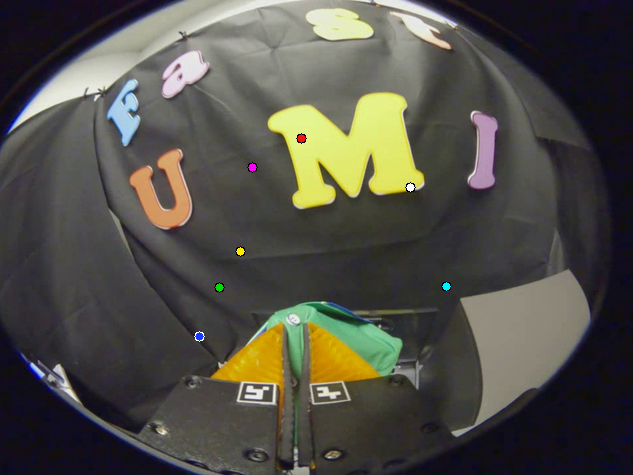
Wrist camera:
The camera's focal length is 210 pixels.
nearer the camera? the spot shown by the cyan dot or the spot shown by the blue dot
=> It's the spot shown by the cyan dot.
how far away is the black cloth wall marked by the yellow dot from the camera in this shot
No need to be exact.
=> The black cloth wall marked by the yellow dot sits about 67 cm away.
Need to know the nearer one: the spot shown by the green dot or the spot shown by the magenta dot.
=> The spot shown by the magenta dot, I think.
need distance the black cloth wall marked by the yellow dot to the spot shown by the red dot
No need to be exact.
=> About 45 cm apart.
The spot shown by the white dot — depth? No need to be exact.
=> 51 cm.
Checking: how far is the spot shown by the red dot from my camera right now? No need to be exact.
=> Maybe 47 cm.
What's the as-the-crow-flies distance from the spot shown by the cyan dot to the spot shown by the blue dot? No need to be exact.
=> approx 122 cm
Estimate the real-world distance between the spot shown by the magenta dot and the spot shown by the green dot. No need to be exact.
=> It comes to 55 cm.
